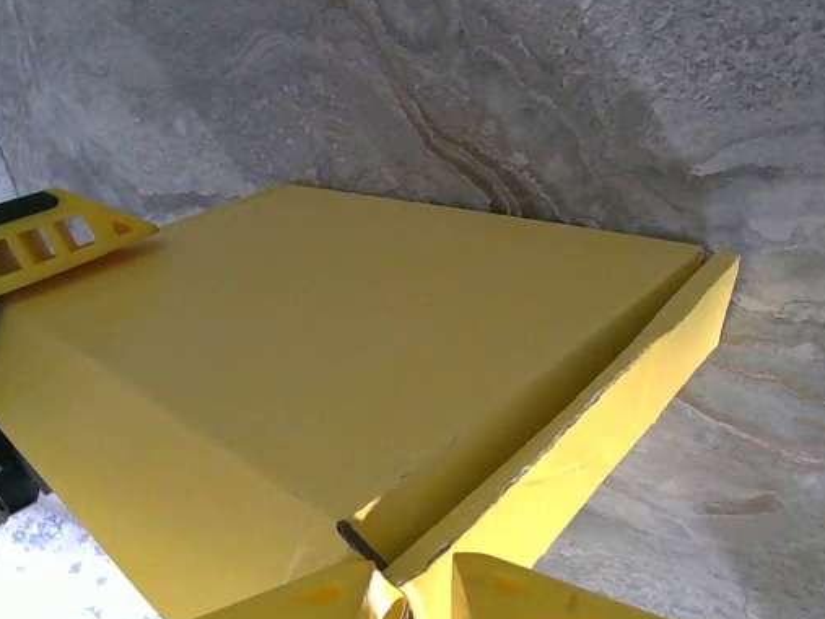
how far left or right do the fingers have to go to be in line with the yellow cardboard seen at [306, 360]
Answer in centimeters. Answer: 2.3cm left.
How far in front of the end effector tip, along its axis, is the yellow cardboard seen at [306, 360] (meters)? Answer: Something like 0.056m.
